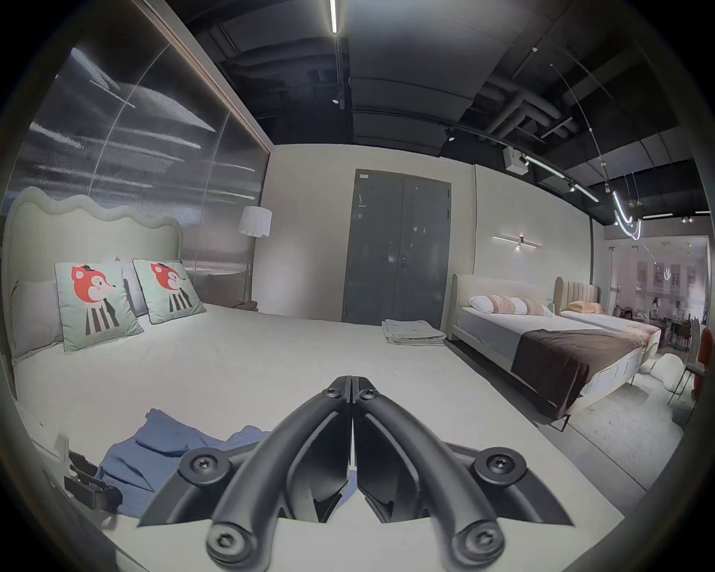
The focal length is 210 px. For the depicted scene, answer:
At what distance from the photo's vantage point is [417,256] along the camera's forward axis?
2.852 m

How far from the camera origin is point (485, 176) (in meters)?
2.745

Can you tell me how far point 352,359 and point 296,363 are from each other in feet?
0.694

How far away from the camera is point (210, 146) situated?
1.463m

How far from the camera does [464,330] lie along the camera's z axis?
239.8cm

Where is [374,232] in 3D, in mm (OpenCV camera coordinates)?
(226, -751, 2831)

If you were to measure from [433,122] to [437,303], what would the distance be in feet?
8.035

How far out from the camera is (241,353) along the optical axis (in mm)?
670

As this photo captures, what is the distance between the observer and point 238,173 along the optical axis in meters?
2.104

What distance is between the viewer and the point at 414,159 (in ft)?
9.049

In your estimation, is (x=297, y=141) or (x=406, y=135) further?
(x=297, y=141)

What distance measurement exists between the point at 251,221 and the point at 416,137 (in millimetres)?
2414

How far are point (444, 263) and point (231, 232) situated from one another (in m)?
2.865

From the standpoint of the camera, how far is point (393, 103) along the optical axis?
69.70 inches

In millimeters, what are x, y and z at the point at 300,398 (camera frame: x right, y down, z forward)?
(-144, 282, 477)

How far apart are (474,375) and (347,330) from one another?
693mm

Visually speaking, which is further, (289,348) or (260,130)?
(260,130)

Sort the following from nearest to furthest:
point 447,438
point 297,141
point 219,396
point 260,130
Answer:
point 447,438, point 219,396, point 260,130, point 297,141

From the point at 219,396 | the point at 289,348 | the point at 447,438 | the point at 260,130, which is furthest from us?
the point at 260,130

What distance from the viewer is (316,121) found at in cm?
270.8

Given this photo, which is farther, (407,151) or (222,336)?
(407,151)

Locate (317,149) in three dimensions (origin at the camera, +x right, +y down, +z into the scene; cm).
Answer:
(-61.1, -208.8, 275.3)

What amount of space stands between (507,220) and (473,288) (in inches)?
55.03
